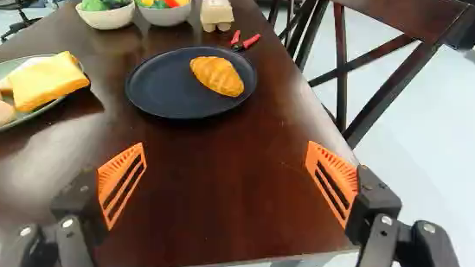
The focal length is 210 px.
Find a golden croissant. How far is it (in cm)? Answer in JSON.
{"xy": [218, 74], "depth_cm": 38.0}
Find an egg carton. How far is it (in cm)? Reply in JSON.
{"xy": [218, 10], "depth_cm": 59.2}
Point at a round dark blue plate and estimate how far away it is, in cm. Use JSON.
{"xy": [157, 99], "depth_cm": 38.3}
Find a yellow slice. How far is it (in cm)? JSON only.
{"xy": [46, 79], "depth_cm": 32.9}
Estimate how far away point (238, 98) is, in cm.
37.8
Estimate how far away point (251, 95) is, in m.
0.40
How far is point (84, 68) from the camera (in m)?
0.48
